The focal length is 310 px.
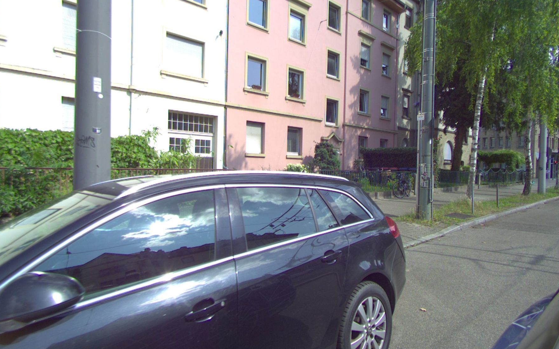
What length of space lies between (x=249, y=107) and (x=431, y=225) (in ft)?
34.0

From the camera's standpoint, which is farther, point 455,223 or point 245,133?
point 245,133

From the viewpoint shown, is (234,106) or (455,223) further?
(234,106)

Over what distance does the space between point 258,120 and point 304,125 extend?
135 inches

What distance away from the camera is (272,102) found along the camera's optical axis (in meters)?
16.9

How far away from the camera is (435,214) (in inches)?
352

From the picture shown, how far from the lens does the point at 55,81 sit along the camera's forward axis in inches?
412

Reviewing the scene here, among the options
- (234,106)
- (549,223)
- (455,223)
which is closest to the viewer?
(455,223)

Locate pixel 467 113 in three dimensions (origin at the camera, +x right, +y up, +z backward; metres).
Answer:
(12.74, 3.96, -21.63)

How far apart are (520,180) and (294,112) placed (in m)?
25.4

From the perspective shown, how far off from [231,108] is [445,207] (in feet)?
32.8

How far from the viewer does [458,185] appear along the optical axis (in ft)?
61.4

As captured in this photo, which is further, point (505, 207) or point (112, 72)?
point (505, 207)

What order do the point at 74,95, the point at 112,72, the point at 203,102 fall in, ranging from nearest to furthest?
1. the point at 112,72
2. the point at 74,95
3. the point at 203,102

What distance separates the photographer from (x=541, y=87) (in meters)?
11.8

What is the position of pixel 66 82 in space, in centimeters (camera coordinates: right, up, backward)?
(-744, 308, -1067)

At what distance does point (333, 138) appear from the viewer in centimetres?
2054

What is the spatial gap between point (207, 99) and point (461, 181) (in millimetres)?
19043

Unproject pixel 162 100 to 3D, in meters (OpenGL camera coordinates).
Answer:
(-4.93, 3.00, -12.96)

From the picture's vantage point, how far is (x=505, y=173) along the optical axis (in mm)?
29806

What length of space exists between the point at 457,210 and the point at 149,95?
12.1 m

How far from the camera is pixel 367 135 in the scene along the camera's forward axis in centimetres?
2318

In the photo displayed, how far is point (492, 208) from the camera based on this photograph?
11247 millimetres
